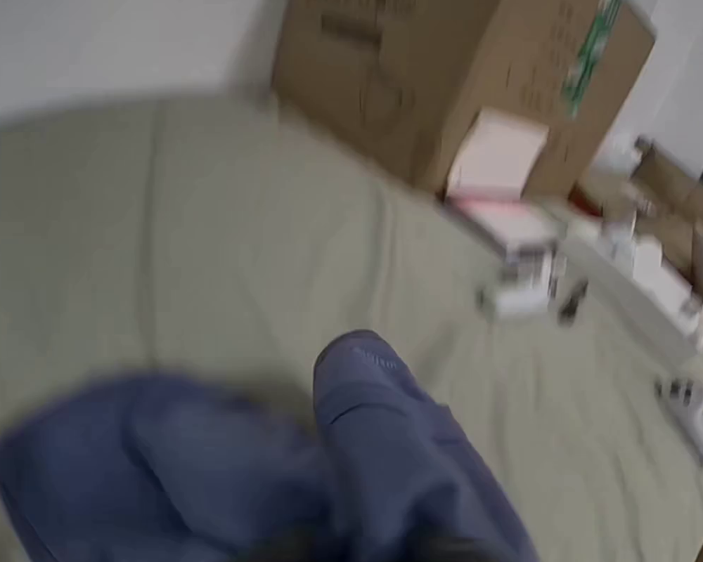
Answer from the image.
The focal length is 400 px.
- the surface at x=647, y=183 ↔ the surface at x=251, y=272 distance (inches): 57.0
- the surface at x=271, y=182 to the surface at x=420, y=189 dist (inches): 8.9
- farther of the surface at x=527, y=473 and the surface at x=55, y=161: surface at x=55, y=161
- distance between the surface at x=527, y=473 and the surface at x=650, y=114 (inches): 97.4
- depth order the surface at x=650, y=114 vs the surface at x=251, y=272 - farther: surface at x=650, y=114
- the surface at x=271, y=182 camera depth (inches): 20.2
